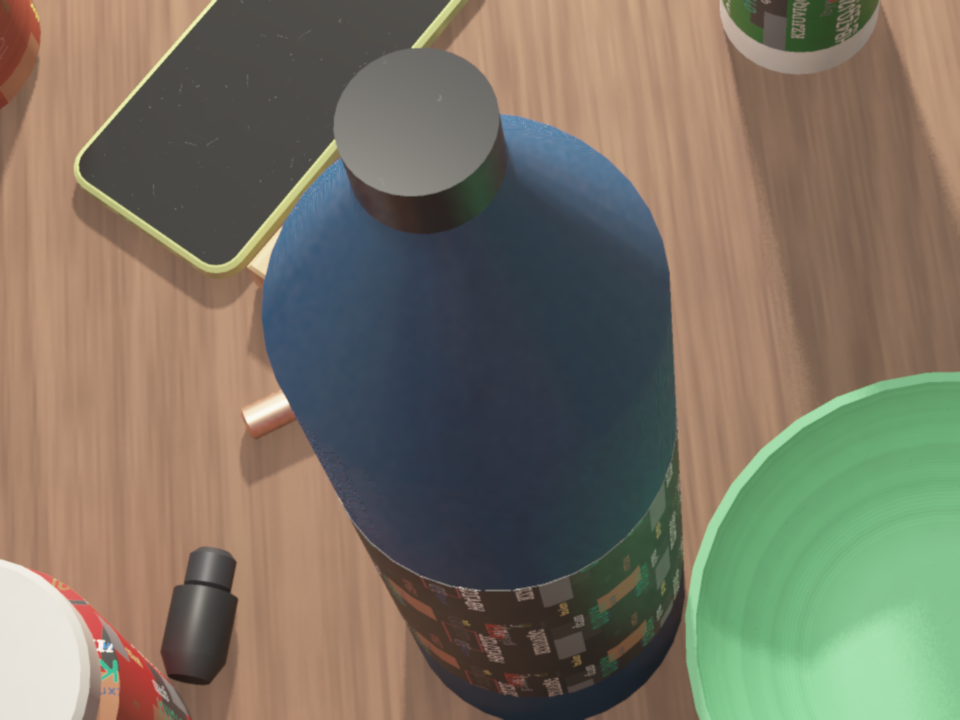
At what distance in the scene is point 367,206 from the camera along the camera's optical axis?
38.7cm

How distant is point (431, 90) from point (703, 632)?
283 mm

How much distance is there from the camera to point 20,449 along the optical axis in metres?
0.70

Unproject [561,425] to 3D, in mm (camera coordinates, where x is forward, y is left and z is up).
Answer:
(429, -17, -13)

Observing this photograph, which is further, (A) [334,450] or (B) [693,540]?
(B) [693,540]

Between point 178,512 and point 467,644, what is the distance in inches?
6.21

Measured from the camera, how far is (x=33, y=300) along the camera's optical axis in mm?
722

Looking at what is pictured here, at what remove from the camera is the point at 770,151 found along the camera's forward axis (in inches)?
28.11

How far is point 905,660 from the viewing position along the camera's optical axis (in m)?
0.64

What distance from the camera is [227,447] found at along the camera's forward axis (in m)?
0.69

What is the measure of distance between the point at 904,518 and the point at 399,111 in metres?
0.33

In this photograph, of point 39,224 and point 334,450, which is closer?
point 334,450

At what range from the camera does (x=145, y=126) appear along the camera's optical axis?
73.3cm

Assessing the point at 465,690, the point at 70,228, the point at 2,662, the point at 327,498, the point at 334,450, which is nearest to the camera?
the point at 334,450

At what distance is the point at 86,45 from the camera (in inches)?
29.82

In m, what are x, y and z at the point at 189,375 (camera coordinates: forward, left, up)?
(0.706, 0.097, -0.005)

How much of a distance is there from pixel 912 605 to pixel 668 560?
113 millimetres

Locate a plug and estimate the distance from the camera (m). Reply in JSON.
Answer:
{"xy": [201, 618], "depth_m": 0.653}
